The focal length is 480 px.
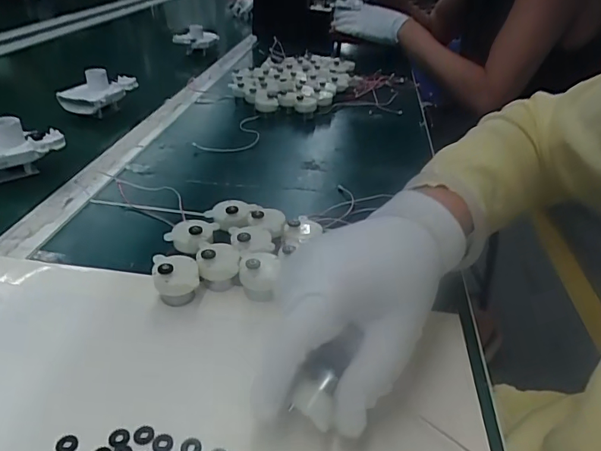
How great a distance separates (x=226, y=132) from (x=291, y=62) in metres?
0.337

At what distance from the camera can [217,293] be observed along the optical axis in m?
0.361

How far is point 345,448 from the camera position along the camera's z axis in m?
0.255

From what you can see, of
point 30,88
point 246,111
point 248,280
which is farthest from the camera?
point 30,88

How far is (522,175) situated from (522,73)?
0.657 meters

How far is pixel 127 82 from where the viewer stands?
665 mm

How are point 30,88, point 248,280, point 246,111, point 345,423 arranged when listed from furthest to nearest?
point 30,88, point 246,111, point 248,280, point 345,423

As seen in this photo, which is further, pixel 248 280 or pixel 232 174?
pixel 232 174

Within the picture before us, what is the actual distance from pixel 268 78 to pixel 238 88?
0.055 metres

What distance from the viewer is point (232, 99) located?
0.717m

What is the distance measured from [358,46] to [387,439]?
91.8 centimetres

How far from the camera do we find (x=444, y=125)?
0.890 metres

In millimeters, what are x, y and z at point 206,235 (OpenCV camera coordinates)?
(-75, 8, 378)

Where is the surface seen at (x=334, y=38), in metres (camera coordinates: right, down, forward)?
(0.077, -0.427, 1.087)

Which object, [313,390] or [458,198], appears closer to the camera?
[313,390]

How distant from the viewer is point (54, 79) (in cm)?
122.6

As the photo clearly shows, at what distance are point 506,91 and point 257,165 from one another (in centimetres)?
60.3

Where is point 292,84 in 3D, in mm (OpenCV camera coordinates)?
(-12, -220, 741)

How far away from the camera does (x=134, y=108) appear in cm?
68.1

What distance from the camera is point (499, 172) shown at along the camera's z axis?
13.26 inches

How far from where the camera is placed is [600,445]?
0.229 metres

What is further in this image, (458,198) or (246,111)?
(246,111)

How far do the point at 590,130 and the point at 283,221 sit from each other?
0.232 metres
